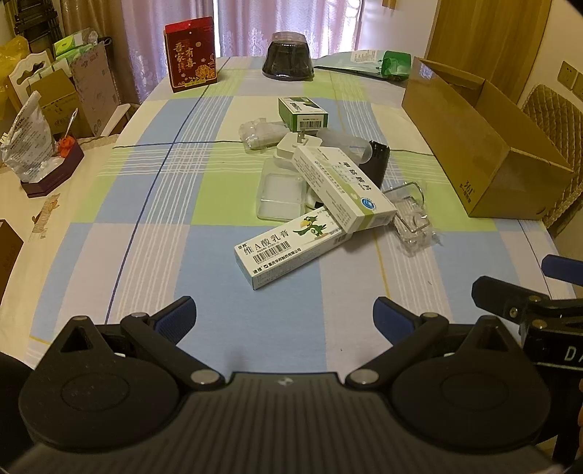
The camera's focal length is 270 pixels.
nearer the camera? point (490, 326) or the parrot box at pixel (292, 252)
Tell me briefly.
Of point (490, 326) and the parrot box at pixel (292, 252), the camera is closer to point (490, 326).

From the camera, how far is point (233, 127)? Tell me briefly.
The distance from the camera to point (233, 127) is 17.1 inches.

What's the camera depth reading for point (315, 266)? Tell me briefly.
Along the camera's viewing axis, point (315, 266) is 11.0 inches out.

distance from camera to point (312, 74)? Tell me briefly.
The depth of point (312, 74) is 22.5 inches.

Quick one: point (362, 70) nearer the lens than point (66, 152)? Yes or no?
Yes

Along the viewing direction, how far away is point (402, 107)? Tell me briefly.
Point (402, 107) lies at roughly 20.6 inches from the camera.

